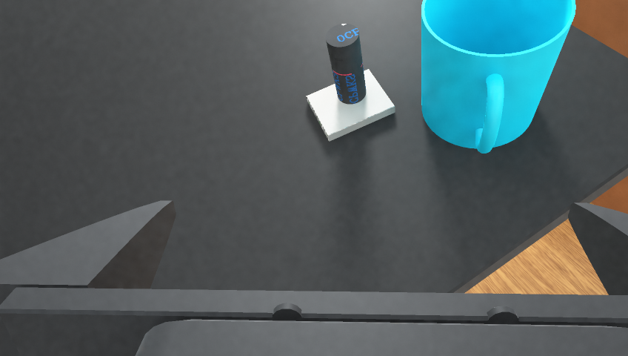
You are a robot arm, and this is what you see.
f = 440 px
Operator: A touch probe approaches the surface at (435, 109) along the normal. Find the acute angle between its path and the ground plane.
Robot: Roughly 1°
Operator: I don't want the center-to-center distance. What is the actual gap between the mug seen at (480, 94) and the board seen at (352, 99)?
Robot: Roughly 2.3 centimeters
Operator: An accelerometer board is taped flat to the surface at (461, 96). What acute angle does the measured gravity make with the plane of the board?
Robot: Roughly 1°
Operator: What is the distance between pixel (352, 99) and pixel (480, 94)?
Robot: Roughly 11.9 centimeters
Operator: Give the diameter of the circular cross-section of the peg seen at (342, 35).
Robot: Roughly 2.7 centimeters
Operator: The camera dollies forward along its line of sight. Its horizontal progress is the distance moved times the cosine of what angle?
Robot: Roughly 57°
